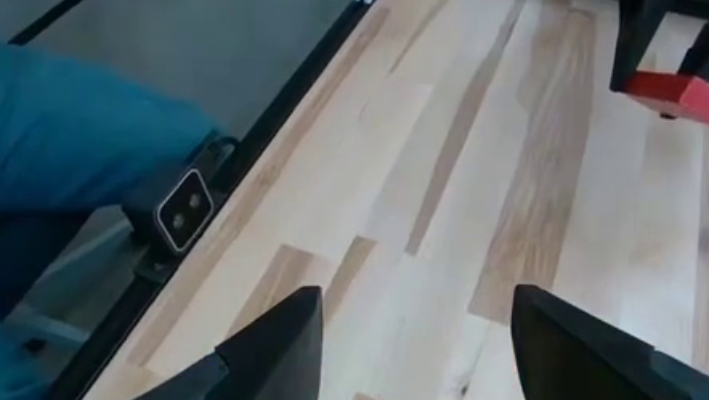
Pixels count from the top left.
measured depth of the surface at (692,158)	40.2 cm
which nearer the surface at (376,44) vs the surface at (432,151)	the surface at (432,151)
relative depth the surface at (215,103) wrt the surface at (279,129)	123.1 cm
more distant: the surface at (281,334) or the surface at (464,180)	the surface at (464,180)
